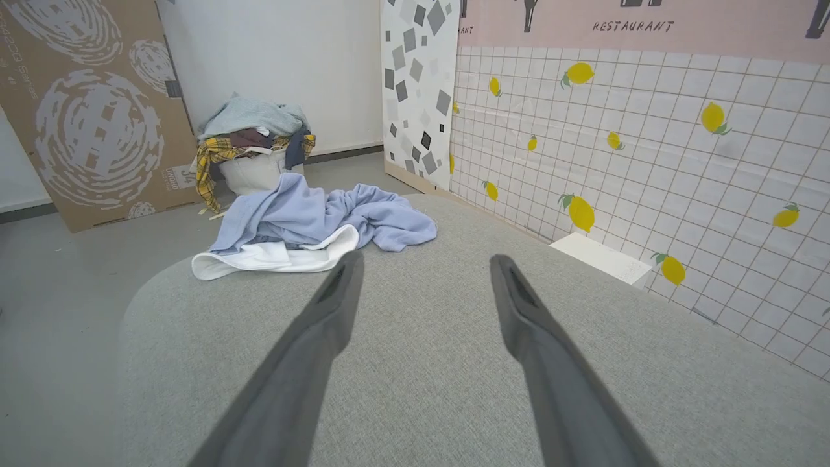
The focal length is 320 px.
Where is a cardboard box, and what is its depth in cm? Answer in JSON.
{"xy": [87, 76], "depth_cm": 109.2}
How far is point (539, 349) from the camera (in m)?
0.073
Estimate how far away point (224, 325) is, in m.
0.329
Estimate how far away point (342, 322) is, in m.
0.089
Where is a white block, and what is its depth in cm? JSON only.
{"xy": [615, 263], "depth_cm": 81.6}
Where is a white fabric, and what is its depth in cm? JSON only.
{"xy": [263, 257], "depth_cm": 40.6}
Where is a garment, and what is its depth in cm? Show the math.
Position in the image: (289, 215)
Endpoints: (226, 214), (417, 211)
Size in pixels = √((417 - 226)² + (214 - 211)²) = 191 px
Physical size ≈ 25.7 cm
Depth = focal length · physical size / size in pixels = 320 · 25.7 / 191 = 43.1 cm
